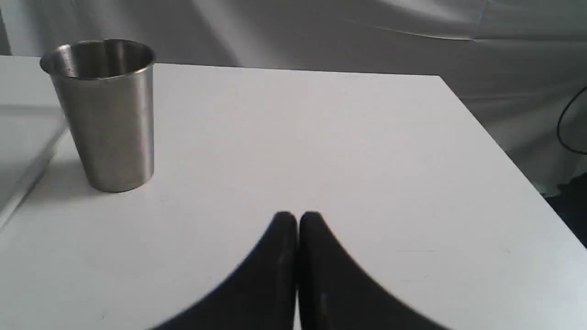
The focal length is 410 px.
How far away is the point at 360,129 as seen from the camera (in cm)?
53.5

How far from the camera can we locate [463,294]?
1.076 ft

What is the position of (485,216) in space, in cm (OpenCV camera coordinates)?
(19.2, 6.2, 41.4)

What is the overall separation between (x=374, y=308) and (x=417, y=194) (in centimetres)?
37.8

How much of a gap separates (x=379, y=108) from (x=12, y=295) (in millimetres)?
469

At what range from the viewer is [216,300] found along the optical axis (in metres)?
0.07

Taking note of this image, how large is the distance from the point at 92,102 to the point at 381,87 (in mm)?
454

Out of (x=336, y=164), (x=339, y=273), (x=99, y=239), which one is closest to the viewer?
(x=339, y=273)

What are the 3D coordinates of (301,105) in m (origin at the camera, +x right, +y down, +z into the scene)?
(0.009, -0.069, 0.575)

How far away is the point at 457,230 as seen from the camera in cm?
39.1

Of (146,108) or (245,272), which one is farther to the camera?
(146,108)

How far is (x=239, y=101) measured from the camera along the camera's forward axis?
56.6 cm

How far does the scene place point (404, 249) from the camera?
36.3cm

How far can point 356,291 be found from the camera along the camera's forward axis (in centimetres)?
7.7

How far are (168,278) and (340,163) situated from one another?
229 mm

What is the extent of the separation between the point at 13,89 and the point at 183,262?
0.38 m

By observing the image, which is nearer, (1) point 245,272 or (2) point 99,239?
(1) point 245,272

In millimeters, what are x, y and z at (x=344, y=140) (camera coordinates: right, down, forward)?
(61, -17, 506)

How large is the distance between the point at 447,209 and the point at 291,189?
15.9cm

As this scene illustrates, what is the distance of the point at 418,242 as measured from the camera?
0.37m

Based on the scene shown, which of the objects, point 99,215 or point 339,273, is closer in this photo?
point 339,273

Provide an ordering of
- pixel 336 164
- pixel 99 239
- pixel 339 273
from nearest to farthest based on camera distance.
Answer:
1. pixel 339 273
2. pixel 99 239
3. pixel 336 164

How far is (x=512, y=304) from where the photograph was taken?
326mm
